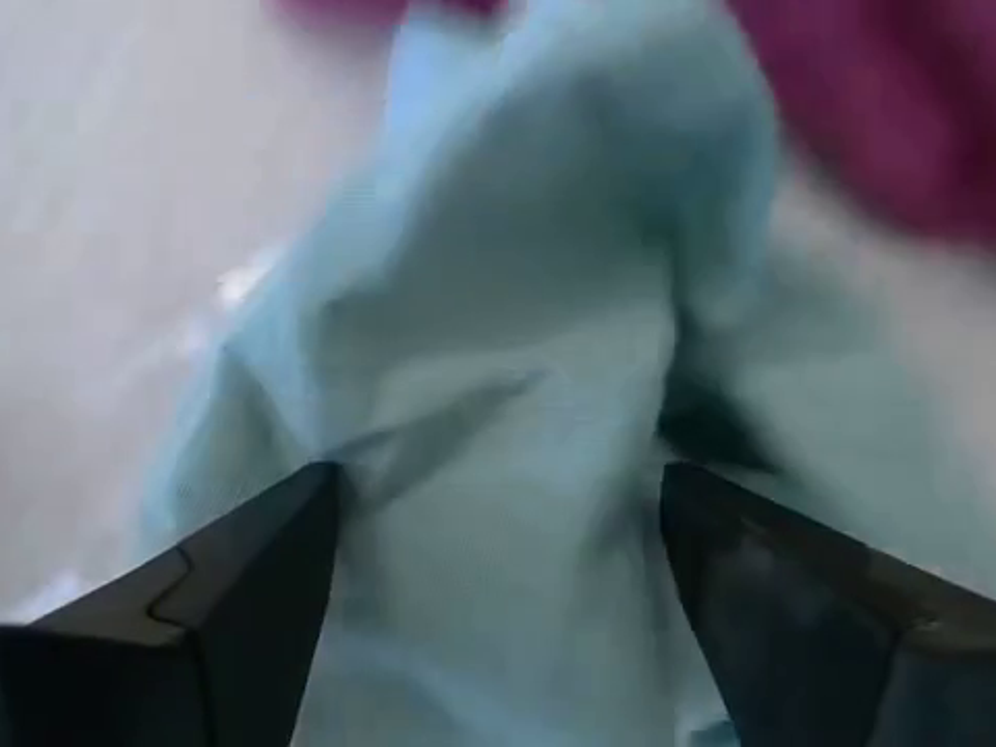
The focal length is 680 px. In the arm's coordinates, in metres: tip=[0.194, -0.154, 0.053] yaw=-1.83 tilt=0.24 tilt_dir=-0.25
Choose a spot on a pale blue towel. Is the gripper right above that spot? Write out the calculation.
Pale blue towel: pixel (505, 418)
Spot straight below the gripper: (508, 497)
Offset right in the picture ≈ 0.000 m
Offset up in the picture ≈ 0.013 m
Picture right, in the arm's axes = (cos(yaw), sin(yaw)) = (cos(-1.83), sin(-1.83)) = (-0.256, -0.967)
Picture up, in the arm's axes = (-sin(yaw), cos(yaw)) = (0.967, -0.256)
Move = offset right × picture right + offset up × picture up = 0.000 × (-0.256, -0.967) + 0.013 × (0.967, -0.256) = (0.013, -0.003) m
Target = tip + move = (0.194, -0.154) + (0.013, -0.003) = (0.207, -0.157) m
Length of the move = √(0.013² + (-0.003)²) = 0.013 m
Lined up (within 0.02 m)? 0.013 < 0.02, so yes
